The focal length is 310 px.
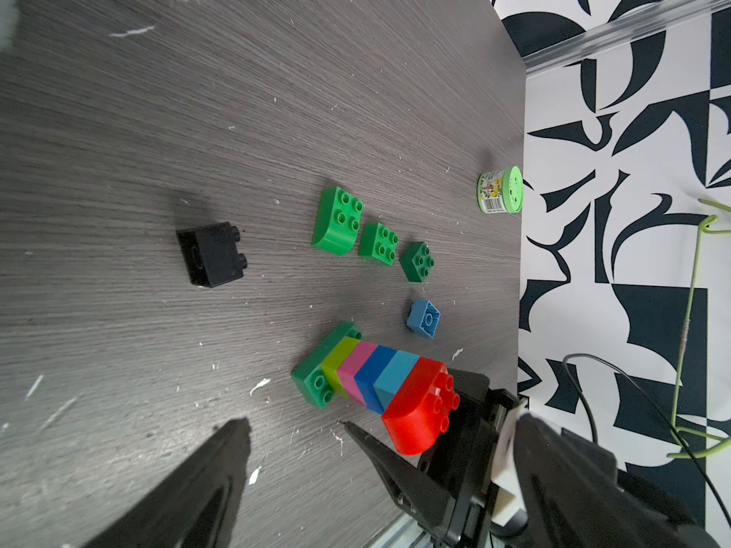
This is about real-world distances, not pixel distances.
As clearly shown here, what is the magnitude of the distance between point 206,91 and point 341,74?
129 millimetres

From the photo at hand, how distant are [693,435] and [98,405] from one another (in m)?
0.831

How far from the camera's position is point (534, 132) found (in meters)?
0.703

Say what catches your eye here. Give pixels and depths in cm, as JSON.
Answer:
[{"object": "small blue brick", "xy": [424, 318], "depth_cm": 34.8}, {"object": "long green base brick", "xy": [318, 368], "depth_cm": 24.6}, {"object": "black brick", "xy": [212, 253], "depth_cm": 17.1}]

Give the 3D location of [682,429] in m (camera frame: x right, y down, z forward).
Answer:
(0.569, 0.260, 0.531)

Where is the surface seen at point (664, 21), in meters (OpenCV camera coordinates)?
(0.569, -0.450, 0.542)

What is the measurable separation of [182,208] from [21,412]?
0.113 m

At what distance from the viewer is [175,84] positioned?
182 millimetres

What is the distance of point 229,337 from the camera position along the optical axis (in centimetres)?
21.2

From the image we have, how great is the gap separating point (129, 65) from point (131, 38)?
1.4cm

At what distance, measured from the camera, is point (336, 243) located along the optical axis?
25.9 centimetres

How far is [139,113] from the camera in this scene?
17.1 cm

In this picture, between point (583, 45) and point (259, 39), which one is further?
point (583, 45)

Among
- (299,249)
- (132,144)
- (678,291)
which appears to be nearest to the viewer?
(132,144)

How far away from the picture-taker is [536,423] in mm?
85

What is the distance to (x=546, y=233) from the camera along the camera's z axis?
68.7 centimetres

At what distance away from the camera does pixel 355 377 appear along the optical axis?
0.222m

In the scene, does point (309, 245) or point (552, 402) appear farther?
point (552, 402)
